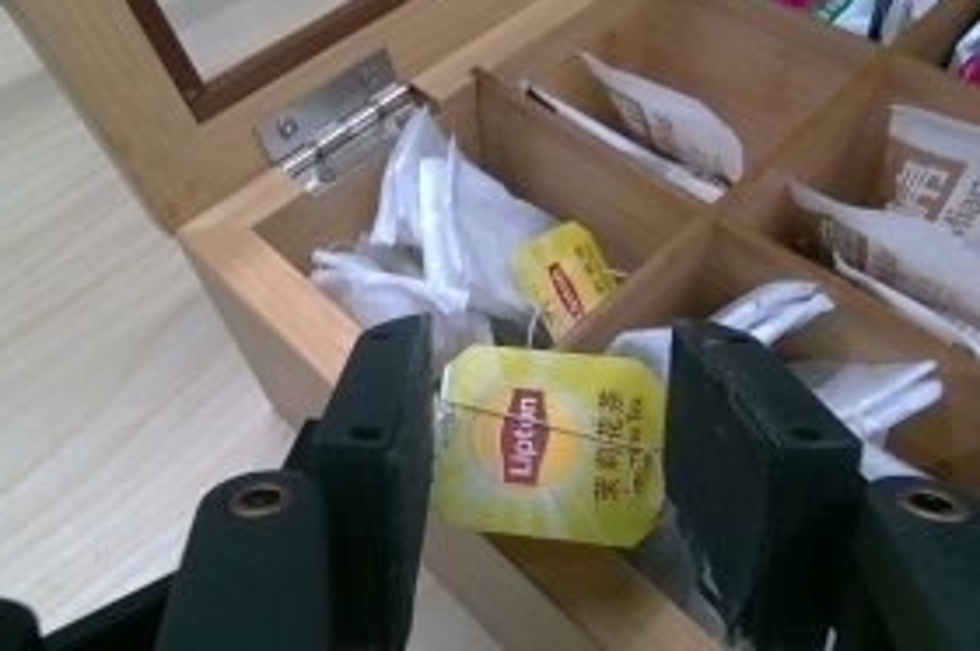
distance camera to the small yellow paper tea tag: 3.9 in
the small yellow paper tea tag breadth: 1.2 in
